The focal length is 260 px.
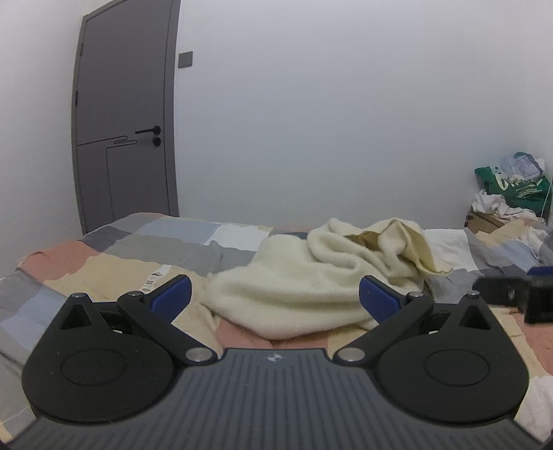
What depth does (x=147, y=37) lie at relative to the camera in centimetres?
127.6

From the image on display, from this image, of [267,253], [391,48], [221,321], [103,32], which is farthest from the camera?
[103,32]

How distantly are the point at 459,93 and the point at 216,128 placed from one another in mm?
1365

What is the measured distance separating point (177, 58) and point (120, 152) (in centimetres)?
74.3

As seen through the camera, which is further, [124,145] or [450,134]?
[124,145]

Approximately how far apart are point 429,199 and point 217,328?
49.82 inches

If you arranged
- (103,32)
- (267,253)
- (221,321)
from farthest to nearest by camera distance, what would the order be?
(103,32) > (267,253) > (221,321)

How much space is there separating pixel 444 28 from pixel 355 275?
1.462 meters

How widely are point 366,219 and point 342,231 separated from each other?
78.8cm

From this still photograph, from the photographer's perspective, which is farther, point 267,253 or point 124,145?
point 124,145

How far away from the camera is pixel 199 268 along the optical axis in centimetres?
65.1

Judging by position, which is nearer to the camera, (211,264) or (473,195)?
(211,264)

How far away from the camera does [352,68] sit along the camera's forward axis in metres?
1.112

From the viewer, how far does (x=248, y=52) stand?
3.933ft

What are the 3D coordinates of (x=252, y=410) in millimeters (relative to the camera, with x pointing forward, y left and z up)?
(43, 4, -39)

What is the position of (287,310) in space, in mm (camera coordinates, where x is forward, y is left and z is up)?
(427, -26, -155)

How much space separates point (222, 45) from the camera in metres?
1.213

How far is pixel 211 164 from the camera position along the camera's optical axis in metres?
1.425

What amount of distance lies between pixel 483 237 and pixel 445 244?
0.276m

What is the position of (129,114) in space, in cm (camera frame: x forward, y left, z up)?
(146.1, 95.5, 69.6)

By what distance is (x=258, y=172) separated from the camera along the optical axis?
1368 millimetres

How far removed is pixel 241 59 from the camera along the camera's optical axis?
1.219 m

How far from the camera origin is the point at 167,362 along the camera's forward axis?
0.054 meters
